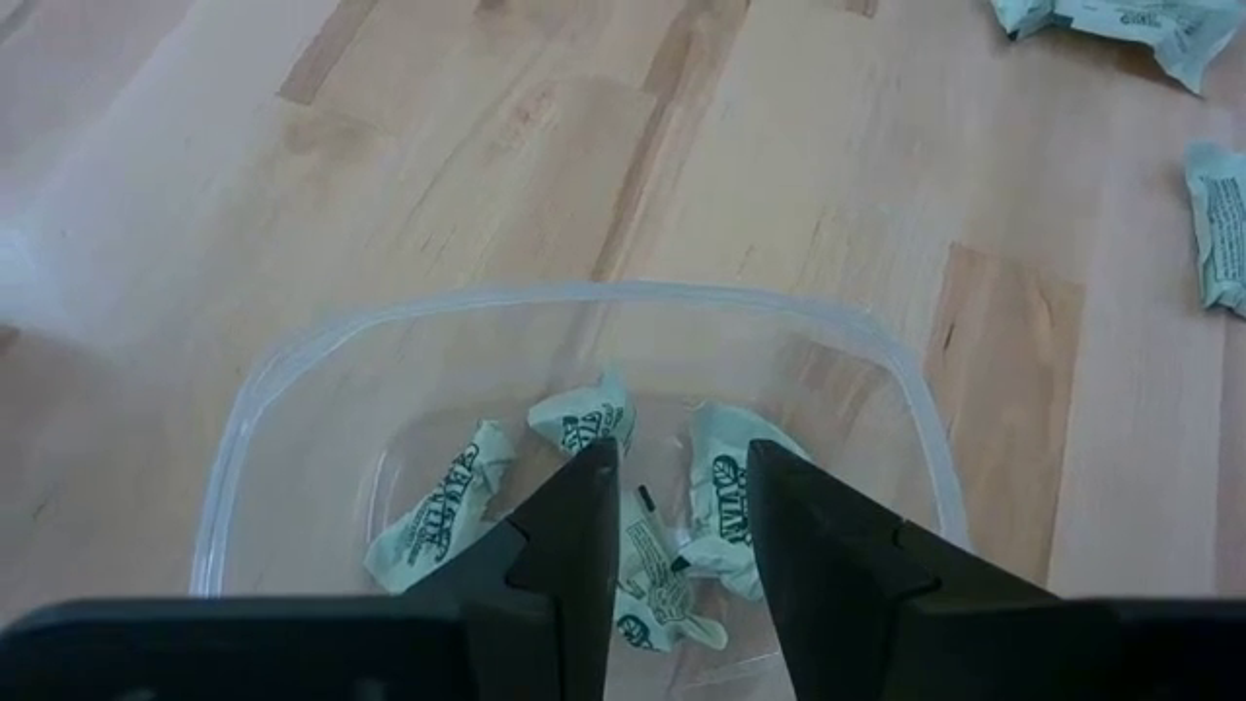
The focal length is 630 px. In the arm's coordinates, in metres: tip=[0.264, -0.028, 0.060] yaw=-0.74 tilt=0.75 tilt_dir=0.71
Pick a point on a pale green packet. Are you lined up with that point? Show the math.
Pale green packet: pixel (1213, 164)
Spot straight below the gripper: (645, 513)
Error right in the image: about 0.189 m
Error up in the image: about 0.115 m
Image right, in the arm's axes = (cos(yaw), sin(yaw)) = (cos(-0.74), sin(-0.74)) = (0.738, -0.674)
Image up, in the arm's axes = (-sin(yaw), cos(yaw)) = (0.674, 0.738)
Move = error right * image right + error up * image up = 0.189 * (0.738, -0.674) + 0.115 * (0.674, 0.738) = (0.217, -0.043) m
Target = tip + move = (0.264, -0.028) + (0.217, -0.043) = (0.481, -0.071) m
Distance to move = sqrt(0.217^2 + (-0.043)^2) = 0.221 m
Lined up (within 0.02 m)? 0.221 >= 0.02, so no
